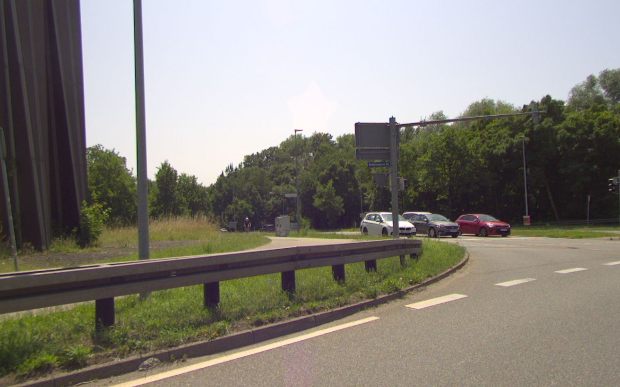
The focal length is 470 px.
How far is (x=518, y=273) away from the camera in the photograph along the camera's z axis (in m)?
10.2

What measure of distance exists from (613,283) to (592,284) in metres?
0.52

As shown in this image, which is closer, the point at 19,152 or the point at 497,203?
the point at 19,152

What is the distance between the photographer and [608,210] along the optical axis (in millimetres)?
47615

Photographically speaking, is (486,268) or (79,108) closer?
(486,268)

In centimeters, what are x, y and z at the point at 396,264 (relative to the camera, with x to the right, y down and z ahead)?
(170, 136, 948)

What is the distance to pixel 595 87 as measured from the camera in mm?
64291

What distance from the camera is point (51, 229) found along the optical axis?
16.6 meters

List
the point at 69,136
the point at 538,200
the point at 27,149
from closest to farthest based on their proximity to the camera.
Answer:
the point at 27,149 → the point at 69,136 → the point at 538,200

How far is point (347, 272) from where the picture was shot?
27.2 feet

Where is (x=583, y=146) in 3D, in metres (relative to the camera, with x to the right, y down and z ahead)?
(25.88, -4.30, 47.21)

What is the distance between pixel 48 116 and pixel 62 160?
1.63 metres

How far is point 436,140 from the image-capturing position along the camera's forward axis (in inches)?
2005

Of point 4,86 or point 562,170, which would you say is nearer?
point 4,86

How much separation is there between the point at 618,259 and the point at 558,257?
167 centimetres

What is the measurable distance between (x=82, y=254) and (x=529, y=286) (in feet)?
39.5

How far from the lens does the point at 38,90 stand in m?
15.2

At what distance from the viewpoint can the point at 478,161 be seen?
170ft

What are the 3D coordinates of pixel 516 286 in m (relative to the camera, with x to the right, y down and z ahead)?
(3.63, 1.59, 8.61)

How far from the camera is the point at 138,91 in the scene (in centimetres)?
634

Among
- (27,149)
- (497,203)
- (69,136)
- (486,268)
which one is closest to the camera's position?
(486,268)

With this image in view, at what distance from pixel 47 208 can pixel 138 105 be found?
1305 cm

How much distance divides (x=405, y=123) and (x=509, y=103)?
1969 inches
